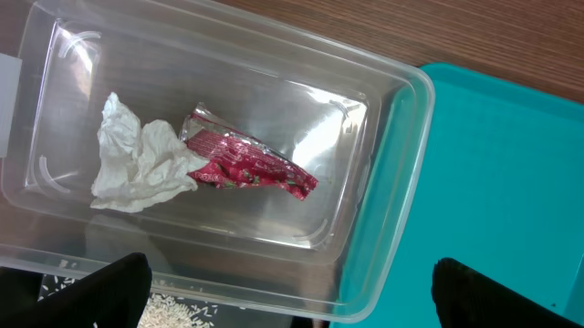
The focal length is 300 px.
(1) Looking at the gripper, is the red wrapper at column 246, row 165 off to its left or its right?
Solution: Left
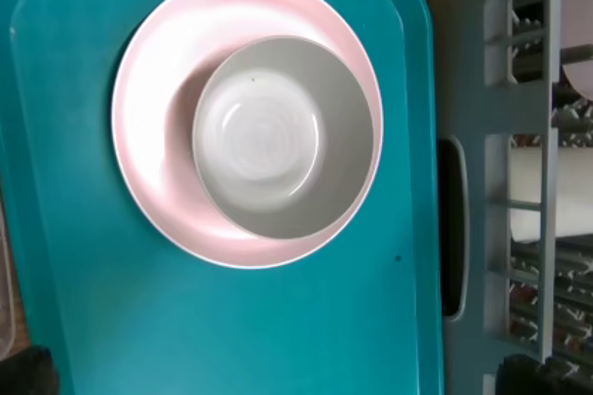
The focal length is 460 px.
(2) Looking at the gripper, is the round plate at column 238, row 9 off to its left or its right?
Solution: Left
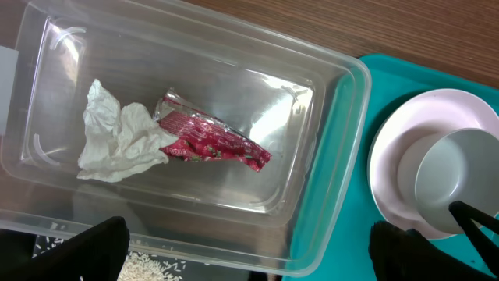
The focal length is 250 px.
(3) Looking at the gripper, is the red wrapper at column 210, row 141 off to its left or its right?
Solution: Left
